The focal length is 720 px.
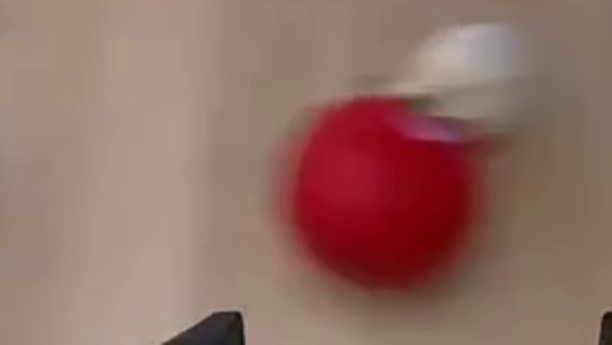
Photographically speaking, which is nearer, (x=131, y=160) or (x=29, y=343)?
(x=29, y=343)

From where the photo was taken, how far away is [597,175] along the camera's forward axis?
0.280 m

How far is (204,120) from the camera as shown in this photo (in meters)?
0.309

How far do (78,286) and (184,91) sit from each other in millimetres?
93

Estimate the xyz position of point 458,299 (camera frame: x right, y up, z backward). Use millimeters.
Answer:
(57, -48, -263)

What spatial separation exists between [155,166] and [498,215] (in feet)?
0.461

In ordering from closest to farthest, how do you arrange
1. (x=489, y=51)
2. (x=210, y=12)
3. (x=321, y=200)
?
(x=321, y=200), (x=489, y=51), (x=210, y=12)

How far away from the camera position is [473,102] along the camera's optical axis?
265 mm

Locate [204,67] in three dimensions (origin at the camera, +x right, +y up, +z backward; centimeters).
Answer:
(-4.4, 4.5, -32.2)

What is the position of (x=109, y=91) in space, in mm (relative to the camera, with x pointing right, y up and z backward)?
(-84, 34, -321)

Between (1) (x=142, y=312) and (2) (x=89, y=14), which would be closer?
(1) (x=142, y=312)

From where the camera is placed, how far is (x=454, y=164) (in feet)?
0.733

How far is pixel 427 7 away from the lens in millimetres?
324

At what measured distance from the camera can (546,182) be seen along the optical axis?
0.921 ft

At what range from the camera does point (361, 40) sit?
0.320 metres

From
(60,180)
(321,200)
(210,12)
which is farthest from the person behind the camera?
(210,12)

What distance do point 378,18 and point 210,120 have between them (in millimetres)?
87

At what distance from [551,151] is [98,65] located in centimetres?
19.9

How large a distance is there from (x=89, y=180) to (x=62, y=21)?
3.32 inches

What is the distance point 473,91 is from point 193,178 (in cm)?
11.7

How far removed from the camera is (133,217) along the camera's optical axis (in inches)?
11.51

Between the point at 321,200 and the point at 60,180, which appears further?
the point at 60,180

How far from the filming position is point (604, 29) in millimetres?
310
